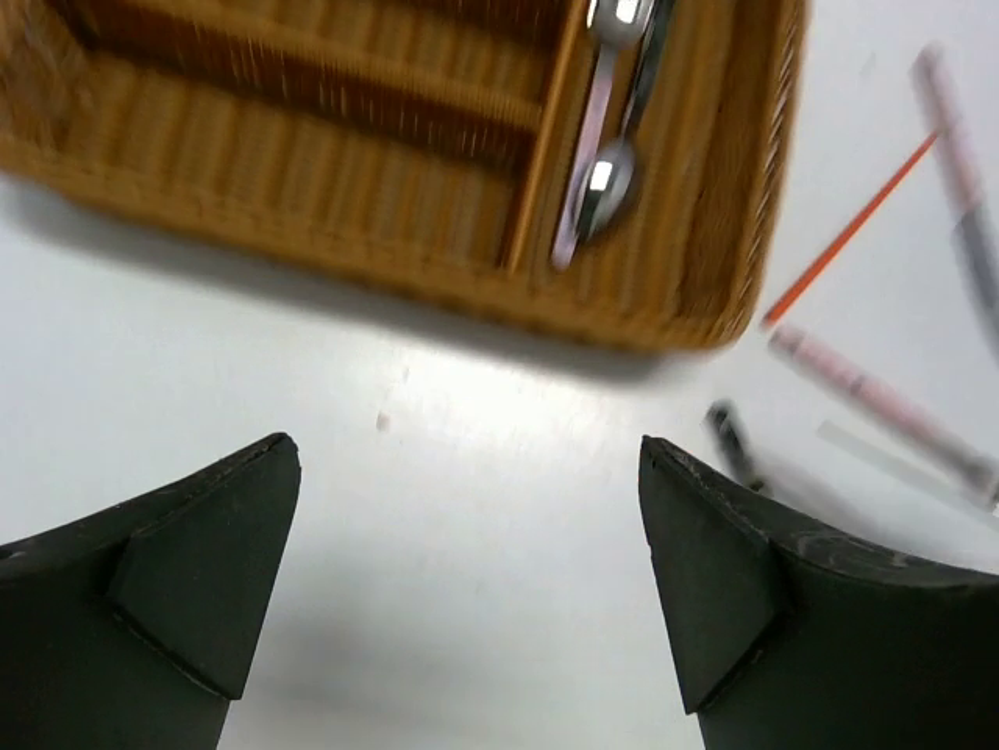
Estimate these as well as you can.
The side-to-side move that centers the gripper on the spoon at column 615, row 38 is 8.2 cm to the right.
The distance separating the wicker tray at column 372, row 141 from the fingertips is 26.7 cm.
Along the tool axis, the spoon at column 615, row 38 sits beyond the tool tip by 31.8 cm.
